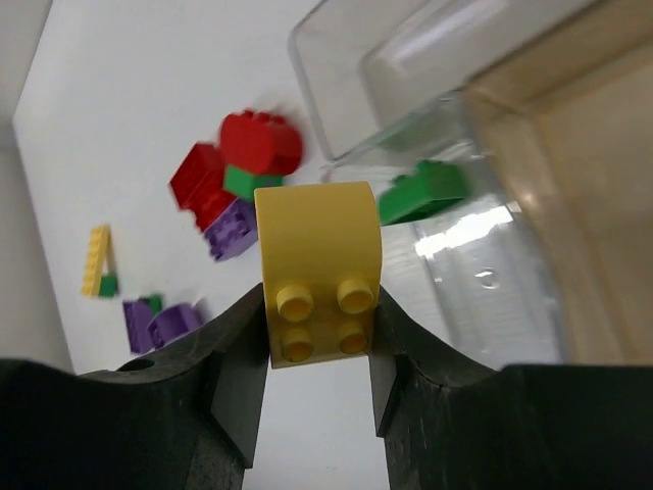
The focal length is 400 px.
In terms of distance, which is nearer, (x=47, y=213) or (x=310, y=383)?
(x=310, y=383)

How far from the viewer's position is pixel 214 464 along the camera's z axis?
7.8 centimetres

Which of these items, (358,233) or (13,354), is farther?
(13,354)

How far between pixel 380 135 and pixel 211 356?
0.129 meters

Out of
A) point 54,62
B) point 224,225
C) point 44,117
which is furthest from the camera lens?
point 44,117

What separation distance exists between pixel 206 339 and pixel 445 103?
12.4cm

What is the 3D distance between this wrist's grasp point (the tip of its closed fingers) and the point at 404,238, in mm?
113

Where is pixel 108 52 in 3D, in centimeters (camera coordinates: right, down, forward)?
(-27.6, -23.1, 48.2)

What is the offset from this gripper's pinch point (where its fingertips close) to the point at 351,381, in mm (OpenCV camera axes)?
(17, 82, 141)

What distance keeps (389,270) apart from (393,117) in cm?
9.5

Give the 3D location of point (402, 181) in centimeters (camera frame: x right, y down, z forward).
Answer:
(3.3, -3.0, 19.9)

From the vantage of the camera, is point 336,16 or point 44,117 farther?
point 44,117

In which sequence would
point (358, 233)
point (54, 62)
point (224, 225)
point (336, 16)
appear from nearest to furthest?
1. point (358, 233)
2. point (336, 16)
3. point (224, 225)
4. point (54, 62)

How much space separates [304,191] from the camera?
0.335 ft

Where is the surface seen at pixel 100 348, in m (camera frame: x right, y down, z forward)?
(-0.366, 0.166, 0.618)

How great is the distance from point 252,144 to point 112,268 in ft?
1.232

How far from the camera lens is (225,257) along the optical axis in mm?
350

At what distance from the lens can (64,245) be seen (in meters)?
0.668

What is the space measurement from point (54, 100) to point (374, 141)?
658 millimetres

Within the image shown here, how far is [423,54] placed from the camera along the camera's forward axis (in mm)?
226

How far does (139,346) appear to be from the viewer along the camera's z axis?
17.57 inches

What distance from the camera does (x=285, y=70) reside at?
297 millimetres

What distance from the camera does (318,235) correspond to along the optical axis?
0.321ft

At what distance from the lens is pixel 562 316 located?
0.507ft

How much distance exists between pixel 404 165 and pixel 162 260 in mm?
332

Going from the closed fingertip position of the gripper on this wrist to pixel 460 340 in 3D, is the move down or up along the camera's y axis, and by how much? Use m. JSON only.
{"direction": "down", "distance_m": 0.038}

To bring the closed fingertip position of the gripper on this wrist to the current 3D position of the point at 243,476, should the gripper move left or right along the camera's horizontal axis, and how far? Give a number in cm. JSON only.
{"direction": "left", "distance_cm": 1.7}
